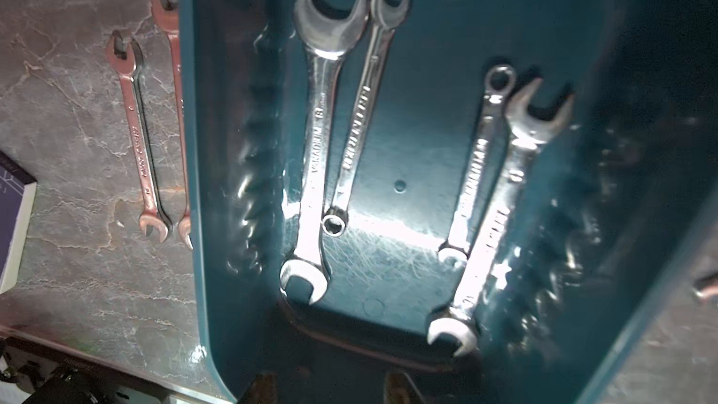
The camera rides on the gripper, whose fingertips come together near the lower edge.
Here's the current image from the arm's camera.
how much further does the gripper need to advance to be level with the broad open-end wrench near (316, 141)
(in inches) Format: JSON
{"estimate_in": 4.3}

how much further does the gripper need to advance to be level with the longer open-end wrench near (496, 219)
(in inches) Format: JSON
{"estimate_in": 3.2}

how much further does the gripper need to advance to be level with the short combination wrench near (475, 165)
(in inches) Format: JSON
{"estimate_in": 3.5}

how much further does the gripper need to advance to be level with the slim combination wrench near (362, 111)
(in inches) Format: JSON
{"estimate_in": 4.1}

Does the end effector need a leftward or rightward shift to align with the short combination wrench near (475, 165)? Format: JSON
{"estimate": "right"}

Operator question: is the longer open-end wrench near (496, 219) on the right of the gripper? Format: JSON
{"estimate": true}

